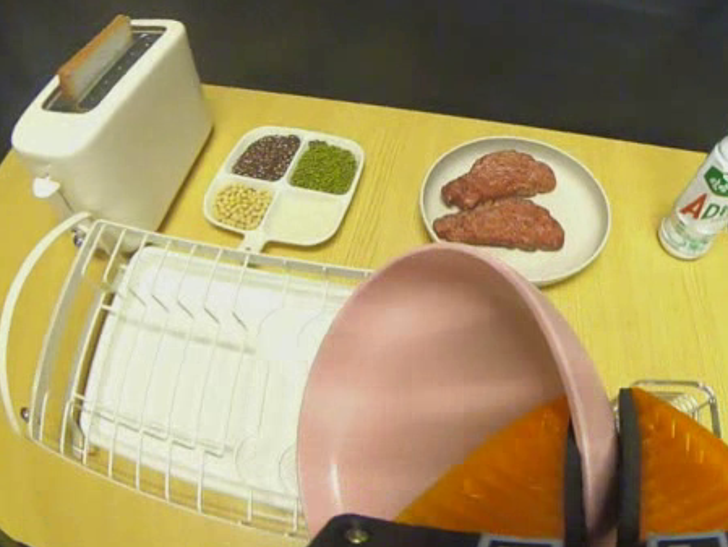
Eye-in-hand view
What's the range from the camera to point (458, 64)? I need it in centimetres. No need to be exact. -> 58
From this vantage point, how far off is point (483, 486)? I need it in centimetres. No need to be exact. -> 10
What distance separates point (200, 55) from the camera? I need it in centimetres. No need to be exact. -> 66
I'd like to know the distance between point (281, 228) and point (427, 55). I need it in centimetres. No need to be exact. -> 29
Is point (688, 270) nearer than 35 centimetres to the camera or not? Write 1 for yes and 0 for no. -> 0
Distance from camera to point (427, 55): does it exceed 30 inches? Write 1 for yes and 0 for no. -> 0
